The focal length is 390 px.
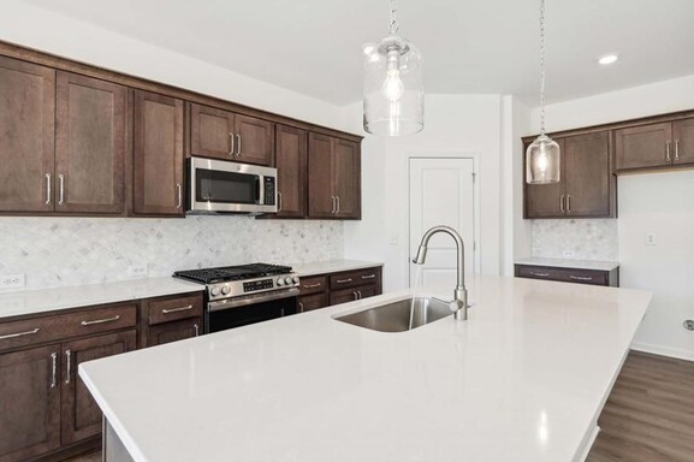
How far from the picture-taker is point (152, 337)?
2419 millimetres

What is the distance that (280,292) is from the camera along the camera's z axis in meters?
3.07

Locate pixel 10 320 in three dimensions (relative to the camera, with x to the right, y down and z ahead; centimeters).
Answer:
(-164, 44, 195)

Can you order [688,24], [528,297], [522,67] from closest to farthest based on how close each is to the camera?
[528,297] → [688,24] → [522,67]

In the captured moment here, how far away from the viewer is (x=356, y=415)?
88 cm

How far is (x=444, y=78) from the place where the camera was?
11.8 feet

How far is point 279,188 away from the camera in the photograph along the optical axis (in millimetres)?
3478

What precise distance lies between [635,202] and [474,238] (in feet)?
5.37

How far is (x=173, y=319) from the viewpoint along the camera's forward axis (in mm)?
2501

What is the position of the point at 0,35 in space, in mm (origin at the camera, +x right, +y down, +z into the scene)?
(-2060, -1166, 2348)

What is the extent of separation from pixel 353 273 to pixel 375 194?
958 millimetres

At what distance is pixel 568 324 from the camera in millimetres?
1638

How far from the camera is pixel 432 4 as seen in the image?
2.36 metres

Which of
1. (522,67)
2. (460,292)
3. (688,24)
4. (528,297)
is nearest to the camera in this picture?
(460,292)

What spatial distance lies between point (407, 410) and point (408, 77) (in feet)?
4.52

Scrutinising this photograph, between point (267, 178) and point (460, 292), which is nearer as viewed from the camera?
point (460, 292)

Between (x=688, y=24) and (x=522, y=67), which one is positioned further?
(x=522, y=67)

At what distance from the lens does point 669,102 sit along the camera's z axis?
11.8 ft

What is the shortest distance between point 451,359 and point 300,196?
2657mm

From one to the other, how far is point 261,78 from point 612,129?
11.1 feet

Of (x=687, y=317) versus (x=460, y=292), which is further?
(x=687, y=317)

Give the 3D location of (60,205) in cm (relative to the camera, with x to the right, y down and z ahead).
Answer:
(-167, -15, 232)

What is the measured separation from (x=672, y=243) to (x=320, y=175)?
3472 millimetres
